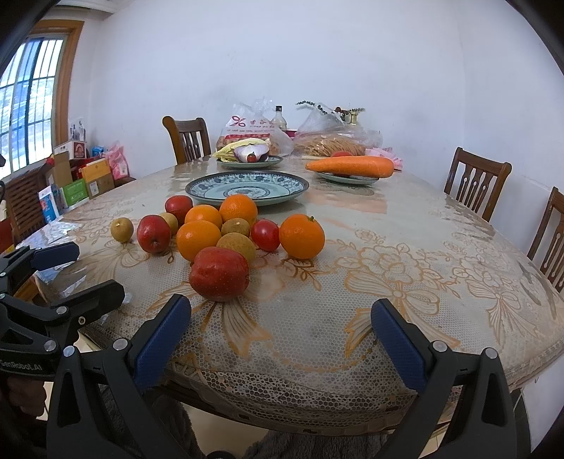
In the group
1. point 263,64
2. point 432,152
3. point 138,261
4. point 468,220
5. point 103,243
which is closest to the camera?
point 138,261

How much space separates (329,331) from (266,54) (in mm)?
1492

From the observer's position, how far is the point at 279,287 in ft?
0.455

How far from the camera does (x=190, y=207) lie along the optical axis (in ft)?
0.695

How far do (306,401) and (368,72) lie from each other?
4.939ft

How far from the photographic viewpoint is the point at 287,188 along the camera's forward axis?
0.323 metres

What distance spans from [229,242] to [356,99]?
4.430 feet

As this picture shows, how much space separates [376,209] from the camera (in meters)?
0.287

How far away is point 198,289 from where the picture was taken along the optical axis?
4.27 inches

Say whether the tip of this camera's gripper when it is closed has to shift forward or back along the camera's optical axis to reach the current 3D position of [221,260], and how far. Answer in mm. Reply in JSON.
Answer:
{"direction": "back", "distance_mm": 18}

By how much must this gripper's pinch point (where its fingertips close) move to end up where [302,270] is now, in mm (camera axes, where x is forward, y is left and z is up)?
(26, -13, 12)

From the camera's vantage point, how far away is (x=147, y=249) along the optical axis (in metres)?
0.151

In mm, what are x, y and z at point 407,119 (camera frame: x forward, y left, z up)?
(1071, -801, 751)

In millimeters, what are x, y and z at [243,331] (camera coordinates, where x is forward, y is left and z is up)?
(105, 21, -49)

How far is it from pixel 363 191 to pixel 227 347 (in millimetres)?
352

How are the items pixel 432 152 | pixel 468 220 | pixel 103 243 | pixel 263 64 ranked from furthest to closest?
pixel 432 152, pixel 263 64, pixel 468 220, pixel 103 243

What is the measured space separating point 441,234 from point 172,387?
305 mm

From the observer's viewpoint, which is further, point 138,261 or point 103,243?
point 103,243

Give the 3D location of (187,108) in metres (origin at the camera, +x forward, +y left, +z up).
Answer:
(1.208, 0.661, 0.891)

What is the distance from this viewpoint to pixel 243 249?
143 mm

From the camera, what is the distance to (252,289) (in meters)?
0.135

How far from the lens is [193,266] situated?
0.112m

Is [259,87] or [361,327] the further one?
[259,87]

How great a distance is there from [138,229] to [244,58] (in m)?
1.430

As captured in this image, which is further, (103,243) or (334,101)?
(334,101)

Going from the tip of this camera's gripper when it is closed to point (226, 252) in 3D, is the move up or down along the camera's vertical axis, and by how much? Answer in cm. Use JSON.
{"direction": "up", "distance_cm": 2.8}

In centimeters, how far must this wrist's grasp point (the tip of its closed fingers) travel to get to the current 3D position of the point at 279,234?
5.2
